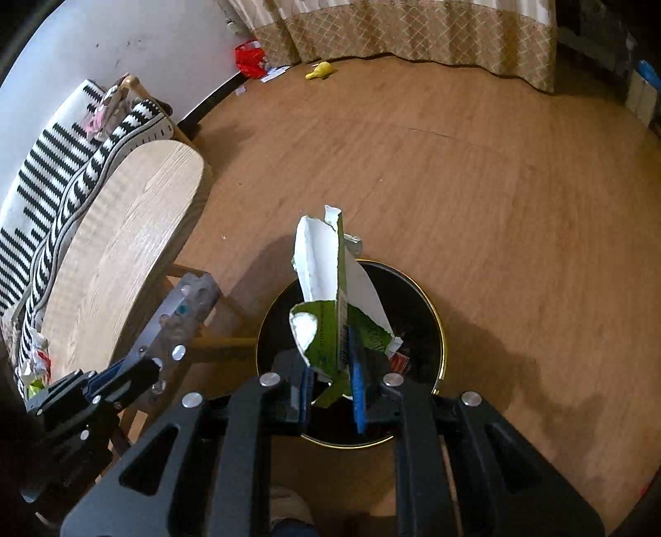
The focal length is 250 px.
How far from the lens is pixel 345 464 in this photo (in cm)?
44.0

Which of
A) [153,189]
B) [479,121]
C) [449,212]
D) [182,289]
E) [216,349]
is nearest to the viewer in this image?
[182,289]

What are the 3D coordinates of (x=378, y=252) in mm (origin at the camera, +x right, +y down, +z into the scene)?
(115, -45, 615)

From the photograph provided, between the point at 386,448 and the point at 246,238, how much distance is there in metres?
0.709

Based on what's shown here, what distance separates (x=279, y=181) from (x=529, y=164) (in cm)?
86.0

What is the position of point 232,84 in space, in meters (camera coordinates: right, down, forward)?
(-0.788, -1.482, 1.489)

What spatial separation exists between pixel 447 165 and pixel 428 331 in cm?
57.9

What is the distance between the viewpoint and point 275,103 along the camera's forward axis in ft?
3.791

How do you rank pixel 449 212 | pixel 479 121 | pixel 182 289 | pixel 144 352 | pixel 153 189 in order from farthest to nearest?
pixel 479 121
pixel 449 212
pixel 153 189
pixel 182 289
pixel 144 352

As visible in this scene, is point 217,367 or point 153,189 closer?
point 153,189

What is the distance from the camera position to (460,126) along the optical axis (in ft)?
2.331

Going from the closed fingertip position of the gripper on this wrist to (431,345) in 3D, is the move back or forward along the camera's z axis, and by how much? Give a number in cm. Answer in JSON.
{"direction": "forward", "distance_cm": 16.2}

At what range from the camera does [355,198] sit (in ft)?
2.314

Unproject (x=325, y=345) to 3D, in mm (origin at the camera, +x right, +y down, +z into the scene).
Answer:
(-3, 30, 98)

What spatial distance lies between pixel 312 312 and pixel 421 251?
532mm

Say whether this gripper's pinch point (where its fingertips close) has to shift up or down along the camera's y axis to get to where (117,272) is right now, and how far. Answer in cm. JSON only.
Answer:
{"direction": "up", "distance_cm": 3.4}

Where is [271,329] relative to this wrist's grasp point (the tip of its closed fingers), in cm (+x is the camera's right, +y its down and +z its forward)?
(-8.7, 4.6, 21.6)

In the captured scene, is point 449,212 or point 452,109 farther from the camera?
point 452,109

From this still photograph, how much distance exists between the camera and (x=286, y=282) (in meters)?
0.663

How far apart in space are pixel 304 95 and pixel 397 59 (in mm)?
608

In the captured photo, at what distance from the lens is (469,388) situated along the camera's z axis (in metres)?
0.428

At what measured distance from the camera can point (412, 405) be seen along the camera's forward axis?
0.218 feet

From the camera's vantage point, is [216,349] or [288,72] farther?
[288,72]

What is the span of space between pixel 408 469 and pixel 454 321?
0.516 meters

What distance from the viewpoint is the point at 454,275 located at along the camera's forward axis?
53.2cm

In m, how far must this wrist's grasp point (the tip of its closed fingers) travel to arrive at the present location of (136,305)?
0.179

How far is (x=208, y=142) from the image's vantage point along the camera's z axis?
1210 millimetres
